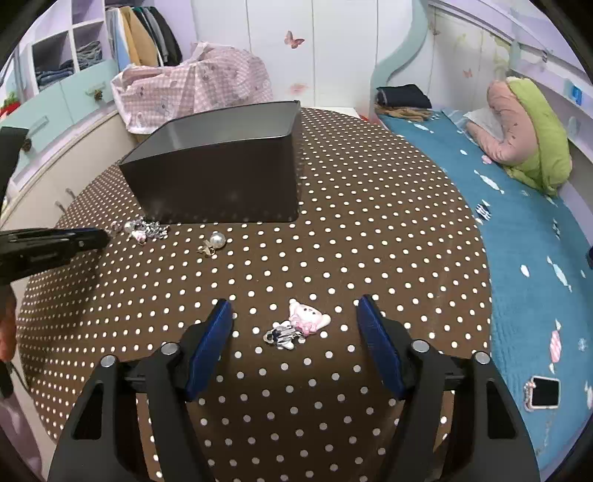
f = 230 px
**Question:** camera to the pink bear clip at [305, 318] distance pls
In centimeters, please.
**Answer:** Estimated at 11.7 cm.

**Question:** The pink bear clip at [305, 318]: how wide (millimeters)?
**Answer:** It measures about 20 mm.

